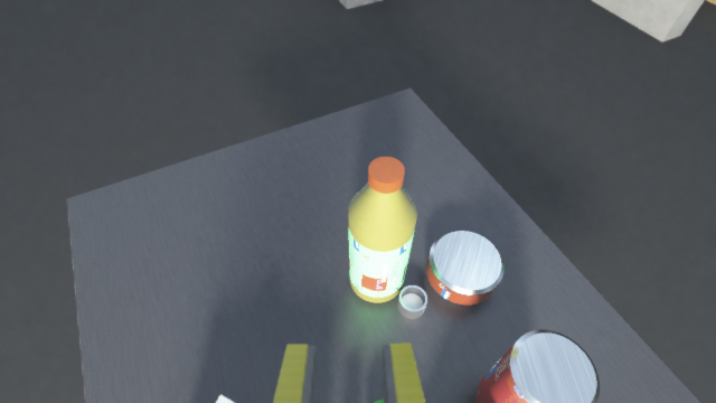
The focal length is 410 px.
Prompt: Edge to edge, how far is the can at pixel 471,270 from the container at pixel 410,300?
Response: around 18 millimetres

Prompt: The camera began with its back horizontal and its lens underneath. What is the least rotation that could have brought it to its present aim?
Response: around 37 degrees

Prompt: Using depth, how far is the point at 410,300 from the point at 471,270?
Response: around 77 millimetres

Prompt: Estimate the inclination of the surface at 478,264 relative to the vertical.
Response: around 90 degrees

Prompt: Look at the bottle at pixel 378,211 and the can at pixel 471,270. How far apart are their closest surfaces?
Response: around 27 millimetres

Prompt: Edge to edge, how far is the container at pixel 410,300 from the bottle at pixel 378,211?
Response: around 5 millimetres

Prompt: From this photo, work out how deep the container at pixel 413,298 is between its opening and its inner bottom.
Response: around 16 millimetres

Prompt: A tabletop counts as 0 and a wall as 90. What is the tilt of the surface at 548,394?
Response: around 0 degrees

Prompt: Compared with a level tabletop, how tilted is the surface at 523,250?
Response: around 0 degrees

